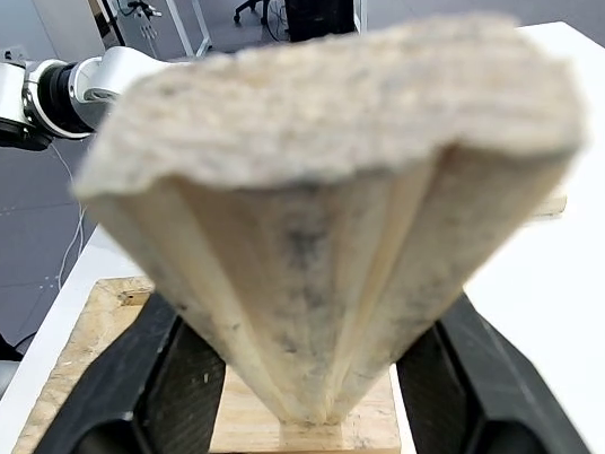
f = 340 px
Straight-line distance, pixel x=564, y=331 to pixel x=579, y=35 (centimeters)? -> Best guess: 50.6 cm.
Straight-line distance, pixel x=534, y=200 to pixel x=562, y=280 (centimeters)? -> Best guess: 27.0 cm.
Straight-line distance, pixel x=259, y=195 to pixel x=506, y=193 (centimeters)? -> Best guess: 2.9 cm.
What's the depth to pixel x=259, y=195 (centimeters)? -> The camera is 4.1 cm from pixel x=259, y=195.
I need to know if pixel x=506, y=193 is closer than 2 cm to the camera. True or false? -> False
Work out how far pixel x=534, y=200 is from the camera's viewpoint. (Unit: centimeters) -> Close to 4.0 cm.
